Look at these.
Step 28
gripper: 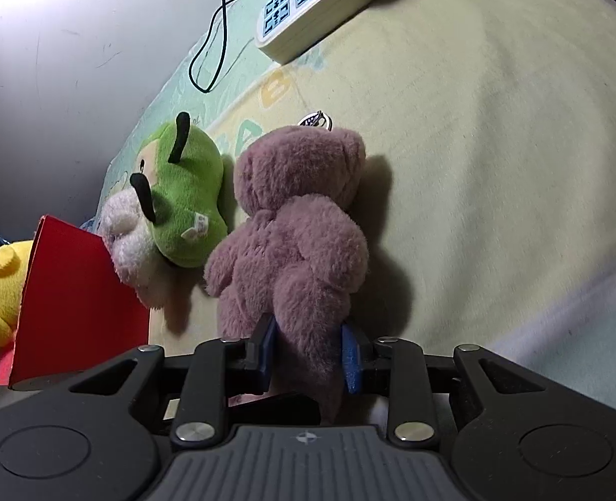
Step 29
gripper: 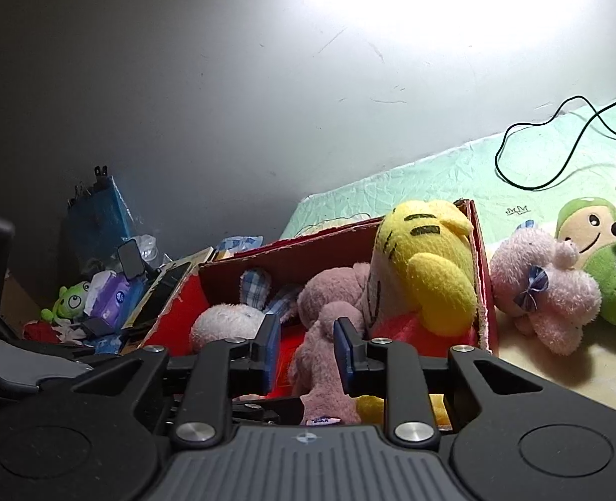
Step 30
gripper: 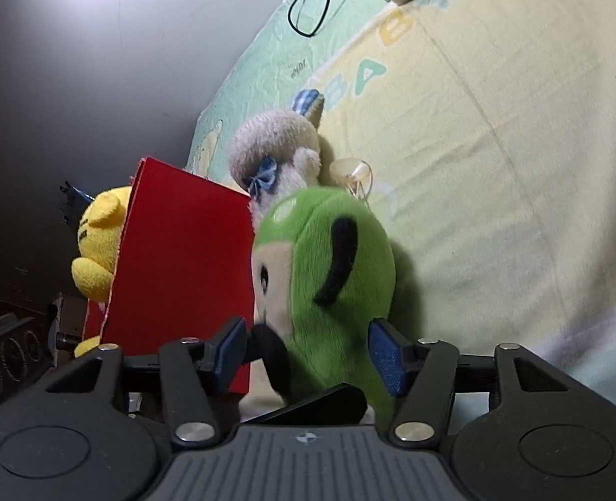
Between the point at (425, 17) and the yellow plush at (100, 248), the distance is 31.6 centimetres.
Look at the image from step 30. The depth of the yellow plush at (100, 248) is 27.0 centimetres.
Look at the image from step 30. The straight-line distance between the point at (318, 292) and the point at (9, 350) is 15.2 centimetres.
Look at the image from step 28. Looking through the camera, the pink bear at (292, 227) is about 14.4 centimetres away.
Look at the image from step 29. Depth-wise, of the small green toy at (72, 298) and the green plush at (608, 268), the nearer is the green plush.
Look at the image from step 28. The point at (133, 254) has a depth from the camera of 26.1 centimetres.
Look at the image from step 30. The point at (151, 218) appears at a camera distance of 29.6 centimetres.
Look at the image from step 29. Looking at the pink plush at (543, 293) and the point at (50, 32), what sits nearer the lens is the pink plush at (543, 293).
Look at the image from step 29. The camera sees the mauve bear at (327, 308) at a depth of 26.9 centimetres.
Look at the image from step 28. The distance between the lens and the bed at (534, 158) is 13.2 centimetres.
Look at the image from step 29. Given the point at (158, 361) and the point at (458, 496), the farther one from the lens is the point at (158, 361).
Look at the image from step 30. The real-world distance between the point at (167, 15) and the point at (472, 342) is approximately 70.1 centimetres.
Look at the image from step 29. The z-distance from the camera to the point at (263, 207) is 82.0 centimetres.
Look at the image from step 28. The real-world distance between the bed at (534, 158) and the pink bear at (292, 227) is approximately 10.5 centimetres.
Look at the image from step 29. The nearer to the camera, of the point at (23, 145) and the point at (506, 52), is the point at (506, 52).
